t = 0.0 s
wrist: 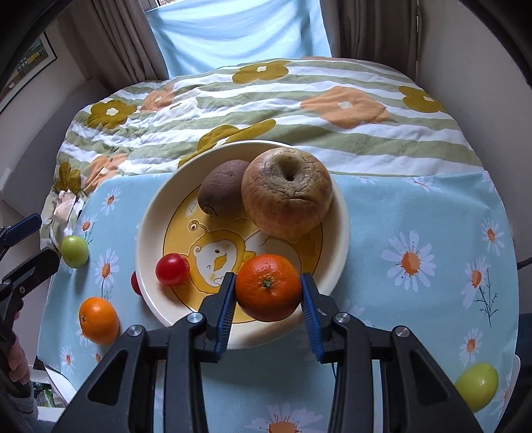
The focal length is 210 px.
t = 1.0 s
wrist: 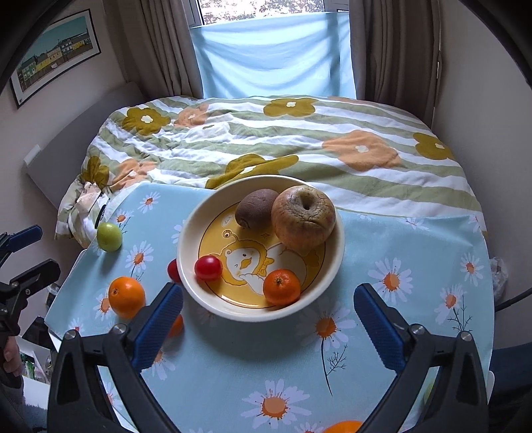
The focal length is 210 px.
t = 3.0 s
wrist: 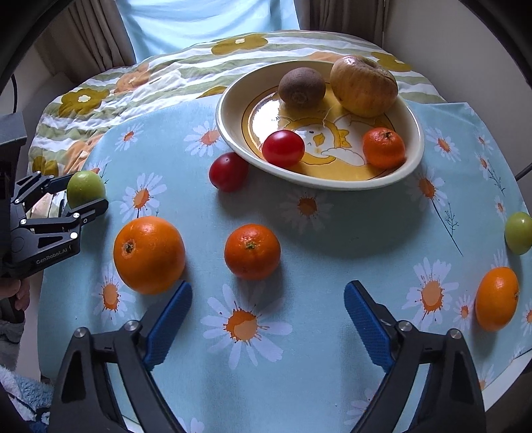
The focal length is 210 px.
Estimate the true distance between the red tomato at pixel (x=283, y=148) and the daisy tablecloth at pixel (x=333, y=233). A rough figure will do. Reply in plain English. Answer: I'd say 0.07 m.
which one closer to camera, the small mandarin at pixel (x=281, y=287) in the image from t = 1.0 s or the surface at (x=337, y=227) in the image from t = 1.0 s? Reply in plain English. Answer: The small mandarin at pixel (x=281, y=287) in the image from t = 1.0 s, it seems.
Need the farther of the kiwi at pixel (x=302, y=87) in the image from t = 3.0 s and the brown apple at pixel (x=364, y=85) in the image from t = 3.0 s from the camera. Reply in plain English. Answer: The kiwi, I'd say.
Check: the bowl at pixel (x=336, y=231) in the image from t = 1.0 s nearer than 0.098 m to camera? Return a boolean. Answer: false
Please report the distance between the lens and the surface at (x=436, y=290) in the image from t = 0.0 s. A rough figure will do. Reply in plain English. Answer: It's 0.14 m away.
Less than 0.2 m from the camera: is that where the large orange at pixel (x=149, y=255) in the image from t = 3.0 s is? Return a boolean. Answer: true
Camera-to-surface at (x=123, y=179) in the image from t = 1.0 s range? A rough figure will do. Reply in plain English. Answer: Maybe 0.76 m.
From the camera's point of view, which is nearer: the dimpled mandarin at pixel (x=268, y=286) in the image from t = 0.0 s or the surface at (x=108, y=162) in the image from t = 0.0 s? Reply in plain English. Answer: The dimpled mandarin at pixel (x=268, y=286) in the image from t = 0.0 s, I think.
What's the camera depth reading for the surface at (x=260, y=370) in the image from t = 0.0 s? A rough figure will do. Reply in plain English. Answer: Its depth is about 0.14 m.
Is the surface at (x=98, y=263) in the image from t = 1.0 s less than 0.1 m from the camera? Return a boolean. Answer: false
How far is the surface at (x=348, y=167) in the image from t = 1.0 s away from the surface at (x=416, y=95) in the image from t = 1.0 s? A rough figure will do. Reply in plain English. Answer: About 0.97 m apart.
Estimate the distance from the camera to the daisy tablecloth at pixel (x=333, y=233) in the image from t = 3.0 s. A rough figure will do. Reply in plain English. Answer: About 0.15 m.
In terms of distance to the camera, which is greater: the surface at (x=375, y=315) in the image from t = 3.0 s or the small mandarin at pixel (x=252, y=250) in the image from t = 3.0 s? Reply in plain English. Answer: The more distant is the small mandarin at pixel (x=252, y=250) in the image from t = 3.0 s.
